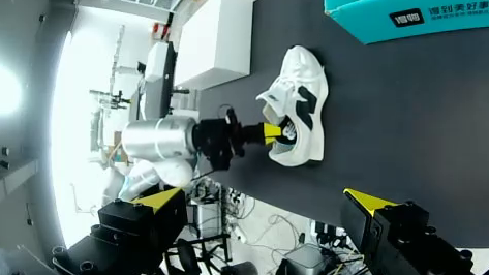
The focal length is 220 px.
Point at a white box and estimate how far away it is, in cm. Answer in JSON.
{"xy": [216, 36], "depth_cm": 64.5}
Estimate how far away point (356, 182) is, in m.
0.421
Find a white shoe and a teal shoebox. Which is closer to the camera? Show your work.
White shoe: at (295, 98), depth ≈ 46.0 cm
Teal shoebox: at (430, 11), depth ≈ 24.6 cm
Comparison: 24.6 < 46.0
Closer: teal shoebox
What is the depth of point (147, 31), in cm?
432.7
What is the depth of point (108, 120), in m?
3.504
